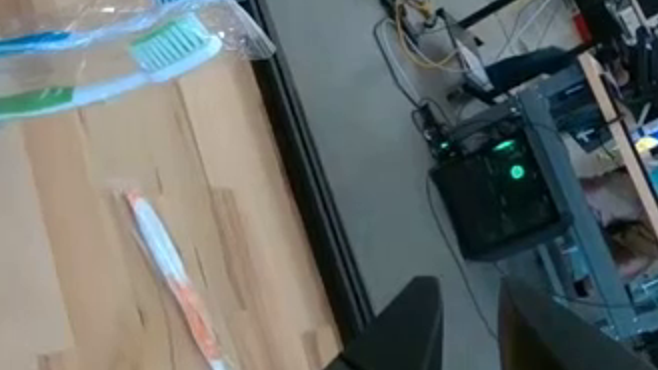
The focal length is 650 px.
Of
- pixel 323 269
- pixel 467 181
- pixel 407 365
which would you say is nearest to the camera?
pixel 407 365

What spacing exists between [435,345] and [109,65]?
196mm

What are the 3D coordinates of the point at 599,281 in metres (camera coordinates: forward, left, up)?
(2.589, -1.125, -0.400)

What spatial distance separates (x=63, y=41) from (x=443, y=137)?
2762 mm

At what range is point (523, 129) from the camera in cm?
272.4

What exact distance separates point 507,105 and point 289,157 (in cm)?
247.9

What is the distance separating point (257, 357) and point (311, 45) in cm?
220.9

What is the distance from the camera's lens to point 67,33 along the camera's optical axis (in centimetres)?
25.6

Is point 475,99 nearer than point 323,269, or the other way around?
point 323,269

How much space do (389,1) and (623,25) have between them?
113.3cm

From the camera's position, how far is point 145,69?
231 millimetres

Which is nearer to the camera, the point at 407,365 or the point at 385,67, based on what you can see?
the point at 407,365

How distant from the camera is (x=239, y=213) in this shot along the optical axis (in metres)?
0.490

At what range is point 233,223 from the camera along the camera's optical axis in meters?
0.482

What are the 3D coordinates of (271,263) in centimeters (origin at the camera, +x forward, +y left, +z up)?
(49.5, 4.2, -5.8)

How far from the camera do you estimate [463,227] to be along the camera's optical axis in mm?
2758

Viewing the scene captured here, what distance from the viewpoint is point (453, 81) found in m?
3.386

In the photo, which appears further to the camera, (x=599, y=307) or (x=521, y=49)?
(x=521, y=49)

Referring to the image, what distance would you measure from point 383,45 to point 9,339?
9.404 ft

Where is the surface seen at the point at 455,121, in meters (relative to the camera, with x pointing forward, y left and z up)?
(3.090, -0.612, 0.308)

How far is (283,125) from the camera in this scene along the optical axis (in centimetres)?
57.0

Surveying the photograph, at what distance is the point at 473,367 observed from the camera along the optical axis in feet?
8.297

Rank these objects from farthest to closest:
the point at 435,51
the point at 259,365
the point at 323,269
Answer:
1. the point at 435,51
2. the point at 323,269
3. the point at 259,365
